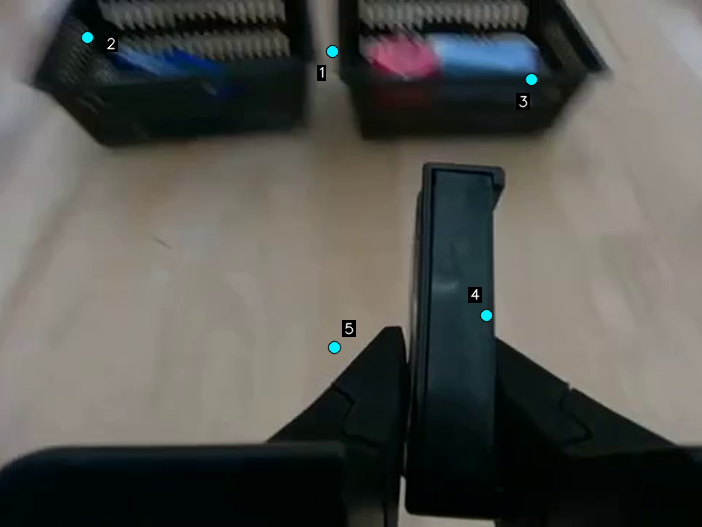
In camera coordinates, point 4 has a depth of 3.0 inches.
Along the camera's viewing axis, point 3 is 10.0 inches out.
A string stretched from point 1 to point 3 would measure 6.7 inches.
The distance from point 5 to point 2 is 10.5 inches.
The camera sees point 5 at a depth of 8.3 inches.
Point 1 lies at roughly 14.4 inches from the camera.
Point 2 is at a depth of 12.5 inches.
